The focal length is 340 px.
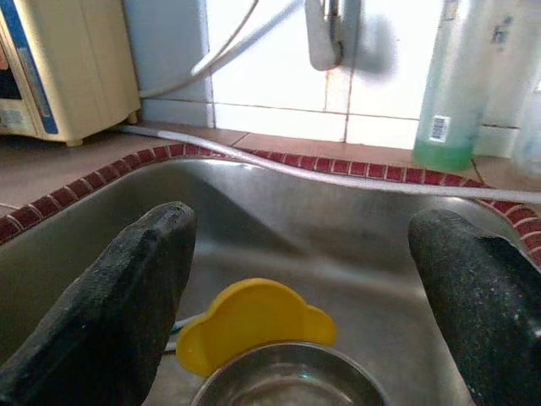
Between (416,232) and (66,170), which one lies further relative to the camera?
(66,170)

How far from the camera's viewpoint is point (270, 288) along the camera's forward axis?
321 mm

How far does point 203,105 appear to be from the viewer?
49.6 centimetres

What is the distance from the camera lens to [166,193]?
435mm

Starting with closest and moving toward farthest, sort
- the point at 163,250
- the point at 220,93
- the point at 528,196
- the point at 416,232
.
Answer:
the point at 163,250, the point at 416,232, the point at 528,196, the point at 220,93

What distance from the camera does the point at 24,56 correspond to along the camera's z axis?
1.132 feet

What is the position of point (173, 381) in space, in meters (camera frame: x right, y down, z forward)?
(-0.095, 0.182, 0.327)

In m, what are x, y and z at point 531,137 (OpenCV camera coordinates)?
(0.266, -0.060, 0.338)

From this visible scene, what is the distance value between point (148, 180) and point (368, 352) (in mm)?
322

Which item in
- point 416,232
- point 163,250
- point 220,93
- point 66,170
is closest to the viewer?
point 163,250

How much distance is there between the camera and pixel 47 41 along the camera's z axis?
0.34 meters

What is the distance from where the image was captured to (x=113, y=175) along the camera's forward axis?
0.38m

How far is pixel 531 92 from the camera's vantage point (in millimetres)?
368

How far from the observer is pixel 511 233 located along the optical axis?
0.29m

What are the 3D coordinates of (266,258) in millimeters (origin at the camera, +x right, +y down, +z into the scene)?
(-5, 83, 450)

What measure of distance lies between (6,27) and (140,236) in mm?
394

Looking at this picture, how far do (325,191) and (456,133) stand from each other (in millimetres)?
151

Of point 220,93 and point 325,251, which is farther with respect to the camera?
point 220,93

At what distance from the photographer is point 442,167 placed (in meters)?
0.37

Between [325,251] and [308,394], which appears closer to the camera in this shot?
[308,394]

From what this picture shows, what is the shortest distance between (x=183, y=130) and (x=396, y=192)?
1.008ft

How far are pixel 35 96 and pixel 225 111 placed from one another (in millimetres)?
230

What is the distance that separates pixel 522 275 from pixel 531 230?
0.28 meters
